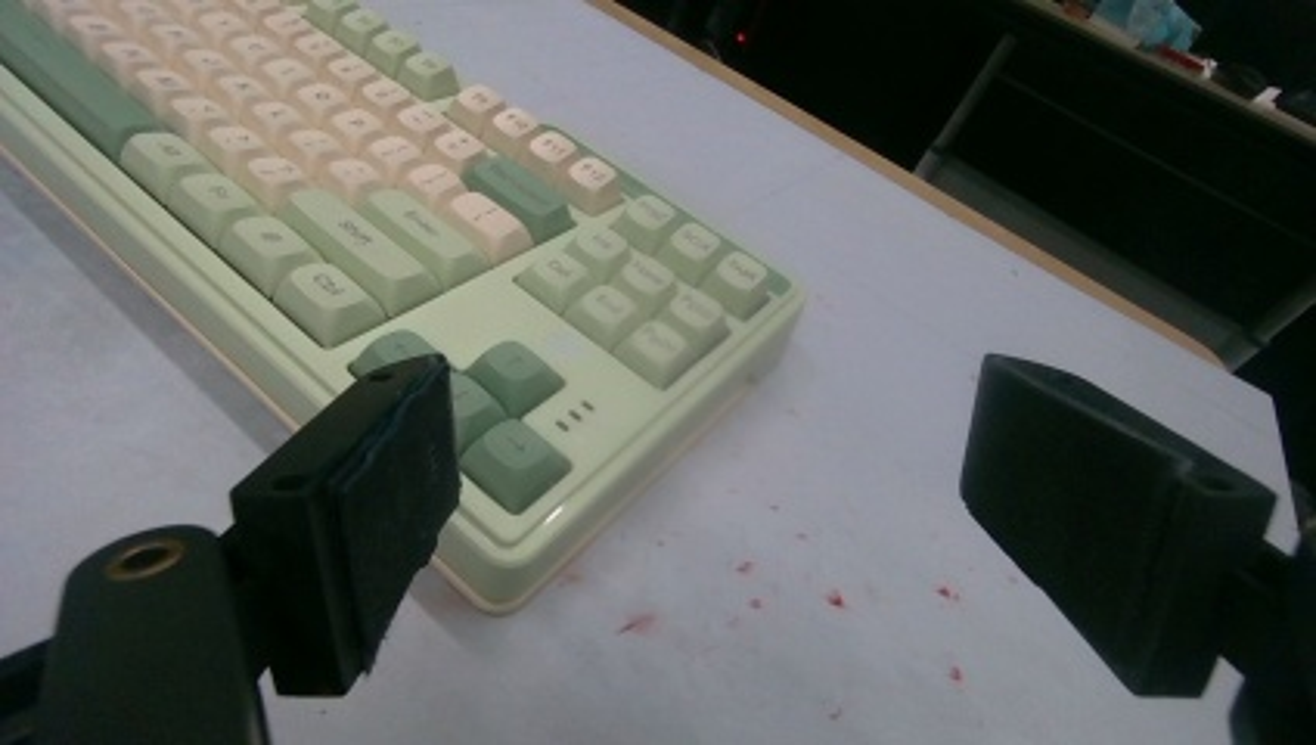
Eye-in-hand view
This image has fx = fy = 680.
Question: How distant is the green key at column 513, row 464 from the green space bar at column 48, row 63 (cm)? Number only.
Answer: 19.6

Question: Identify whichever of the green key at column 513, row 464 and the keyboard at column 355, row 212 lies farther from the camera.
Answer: keyboard

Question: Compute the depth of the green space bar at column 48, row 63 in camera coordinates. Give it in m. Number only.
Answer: 0.202

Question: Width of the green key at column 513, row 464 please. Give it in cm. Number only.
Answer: 1.8

